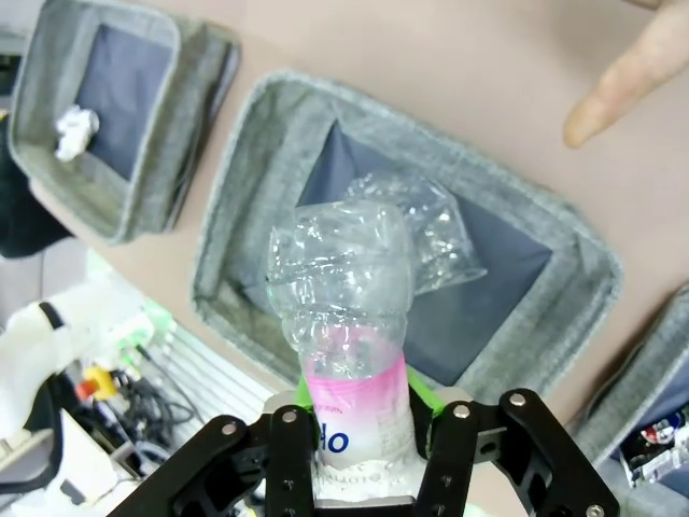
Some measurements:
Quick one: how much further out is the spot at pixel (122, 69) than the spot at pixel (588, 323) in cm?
14.3 centimeters.
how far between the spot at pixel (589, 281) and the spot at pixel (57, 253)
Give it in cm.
256.9 centimeters.
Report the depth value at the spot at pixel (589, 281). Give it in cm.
24.7 centimeters.
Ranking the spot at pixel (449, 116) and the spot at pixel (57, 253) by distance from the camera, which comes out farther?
The spot at pixel (57, 253).
